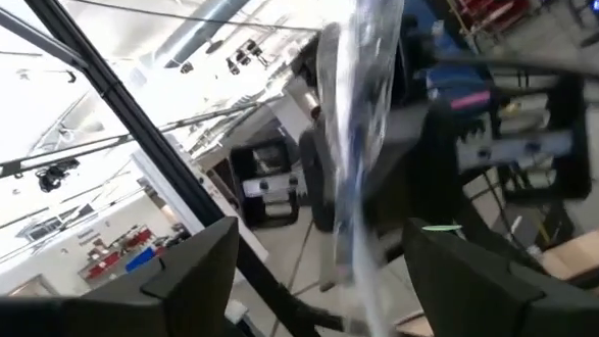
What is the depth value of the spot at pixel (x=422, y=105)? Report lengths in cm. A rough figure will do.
Around 16 cm.
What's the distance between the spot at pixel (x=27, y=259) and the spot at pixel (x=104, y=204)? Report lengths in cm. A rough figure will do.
Around 119 cm.
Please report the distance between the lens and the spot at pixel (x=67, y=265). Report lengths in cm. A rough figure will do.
Around 464 cm.
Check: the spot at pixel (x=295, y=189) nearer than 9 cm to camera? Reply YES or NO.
NO.
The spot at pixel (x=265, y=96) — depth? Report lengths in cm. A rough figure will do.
Around 472 cm.
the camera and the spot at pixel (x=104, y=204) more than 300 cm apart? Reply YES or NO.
YES.
